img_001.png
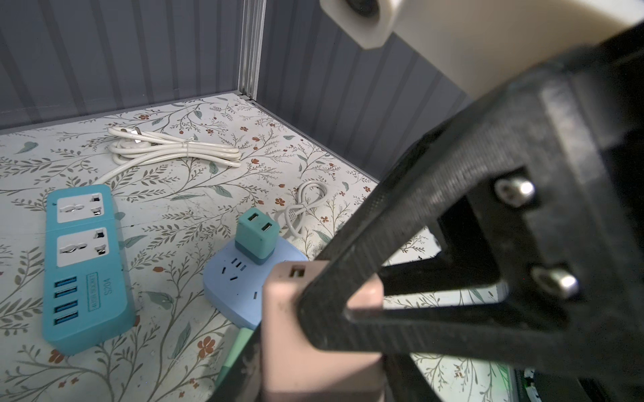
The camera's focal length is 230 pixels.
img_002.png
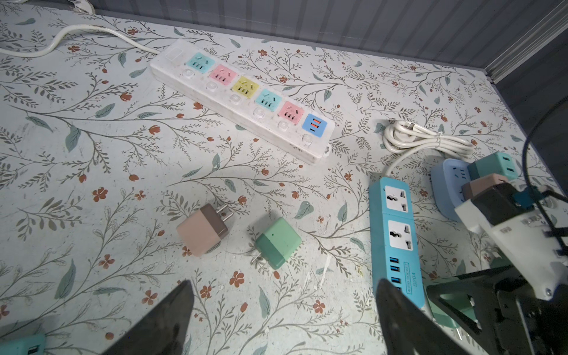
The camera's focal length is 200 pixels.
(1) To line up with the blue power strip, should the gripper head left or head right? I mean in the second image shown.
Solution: right
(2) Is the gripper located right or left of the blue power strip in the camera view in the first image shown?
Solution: right
